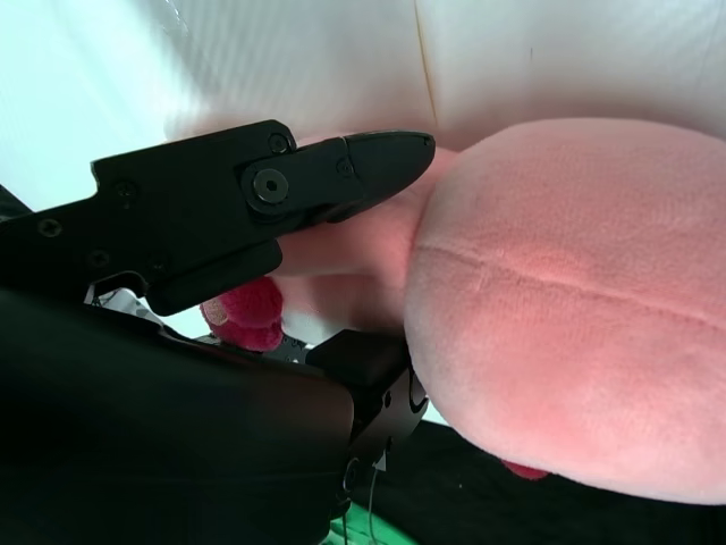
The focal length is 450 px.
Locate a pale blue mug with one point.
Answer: no pale blue mug visible
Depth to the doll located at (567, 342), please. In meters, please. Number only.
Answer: 0.090
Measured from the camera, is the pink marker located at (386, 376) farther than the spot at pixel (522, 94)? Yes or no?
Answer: not in frame
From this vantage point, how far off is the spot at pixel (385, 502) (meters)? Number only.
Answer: 0.726
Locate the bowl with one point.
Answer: bowl not visible
